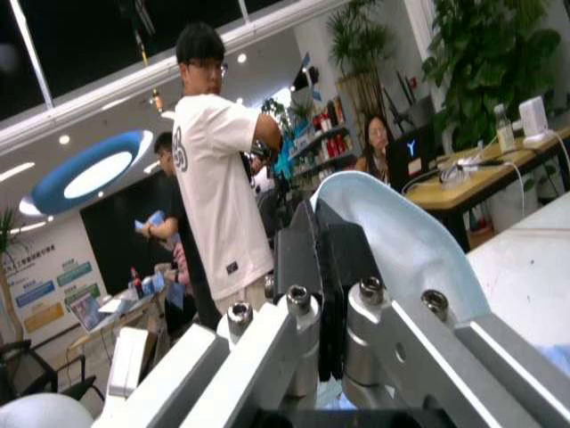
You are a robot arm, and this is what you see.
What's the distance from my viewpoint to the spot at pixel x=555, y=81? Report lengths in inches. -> 91.6 in
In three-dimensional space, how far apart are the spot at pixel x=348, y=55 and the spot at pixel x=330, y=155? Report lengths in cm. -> 143.8 cm
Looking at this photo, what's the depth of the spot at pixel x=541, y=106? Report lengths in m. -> 1.464 m
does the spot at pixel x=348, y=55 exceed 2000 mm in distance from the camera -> Yes
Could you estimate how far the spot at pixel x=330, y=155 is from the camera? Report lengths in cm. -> 325.7 cm
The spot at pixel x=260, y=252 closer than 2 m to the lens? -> Yes
